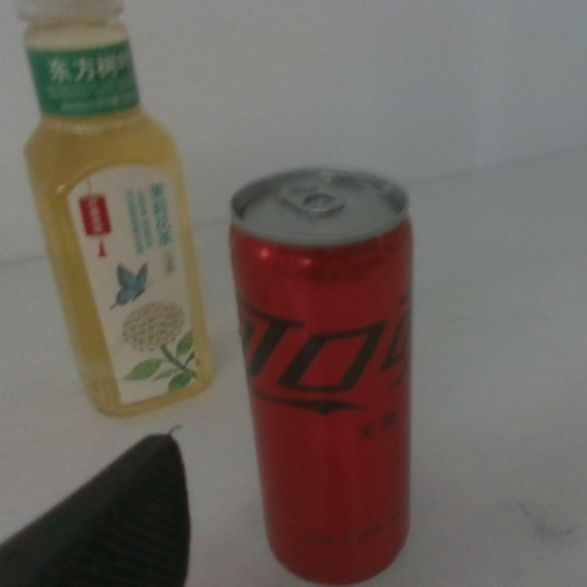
From the fingertips, the distance to the bottle at 103,165 comes to 23.6 cm.
Seen from the gripper's frame, the fingertips reach the red can at 322,242 by moving 2.2 cm left, 1.2 cm up and 9.6 cm forward.
